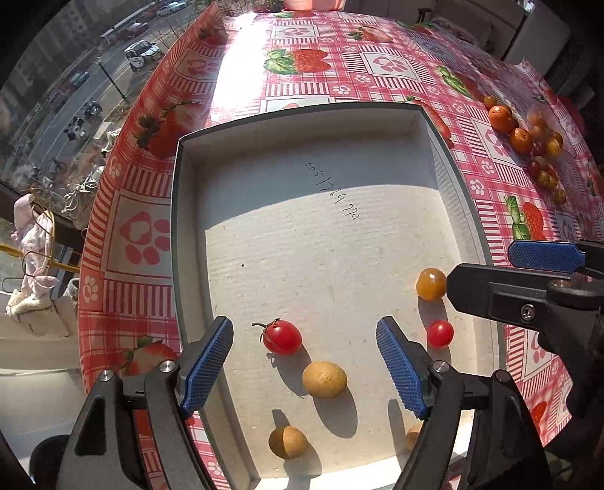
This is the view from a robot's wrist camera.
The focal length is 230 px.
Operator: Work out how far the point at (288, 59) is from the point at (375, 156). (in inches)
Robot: Straight line: 7.6 in.
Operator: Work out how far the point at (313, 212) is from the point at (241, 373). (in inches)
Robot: Straight line: 4.9 in.
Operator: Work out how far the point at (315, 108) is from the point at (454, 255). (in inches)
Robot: Straight line: 6.1 in.
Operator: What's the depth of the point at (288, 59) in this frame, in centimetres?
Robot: About 21.7 cm.
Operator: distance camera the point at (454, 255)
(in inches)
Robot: Looks like 6.1 in.
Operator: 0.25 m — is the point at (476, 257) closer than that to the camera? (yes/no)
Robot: yes
